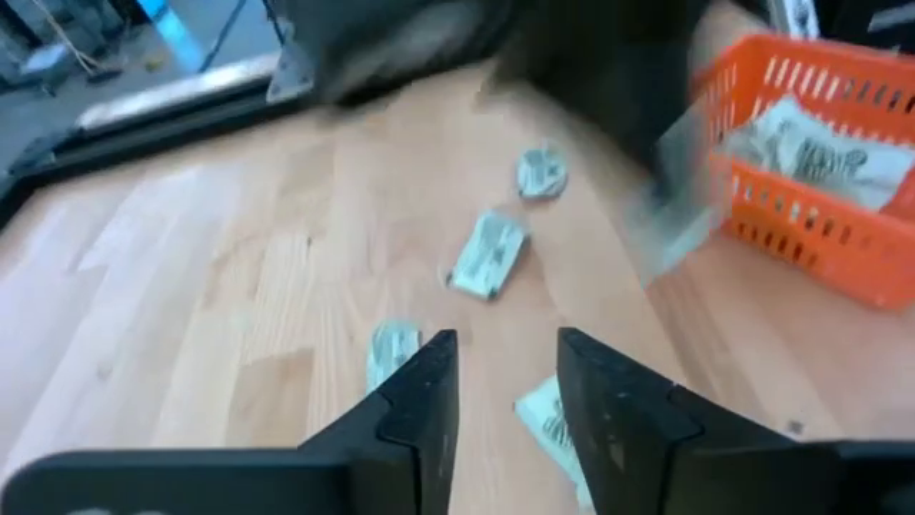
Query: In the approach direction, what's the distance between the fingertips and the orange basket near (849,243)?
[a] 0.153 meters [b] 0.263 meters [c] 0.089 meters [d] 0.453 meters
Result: c
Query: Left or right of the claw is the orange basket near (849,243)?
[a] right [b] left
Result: a
